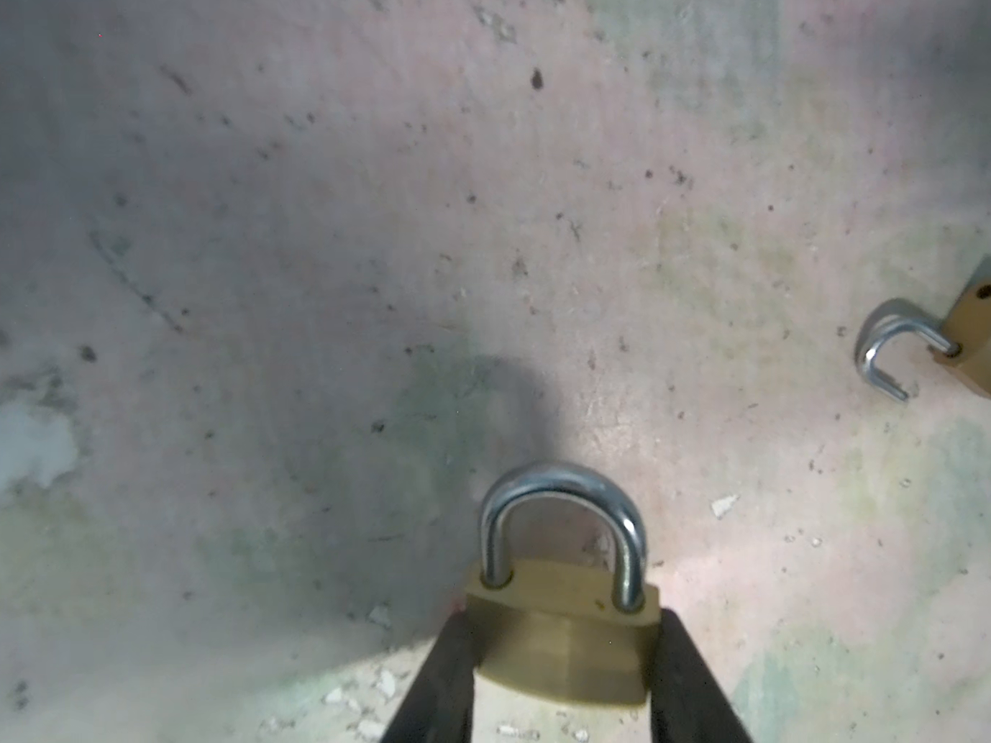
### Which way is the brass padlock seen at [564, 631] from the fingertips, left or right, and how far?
Right: 2 mm.

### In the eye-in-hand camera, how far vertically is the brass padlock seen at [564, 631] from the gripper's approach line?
Up: 6 mm.

